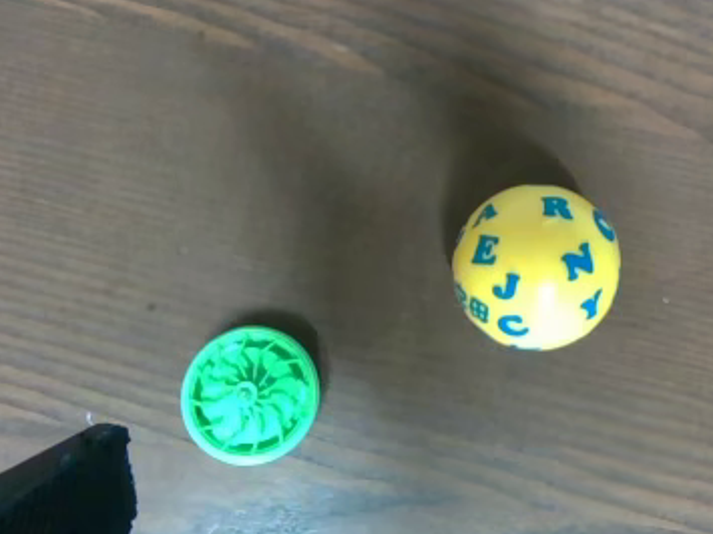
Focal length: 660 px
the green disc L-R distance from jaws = 70 mm left
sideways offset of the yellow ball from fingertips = 36 mm right
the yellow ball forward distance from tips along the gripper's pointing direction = 134 mm
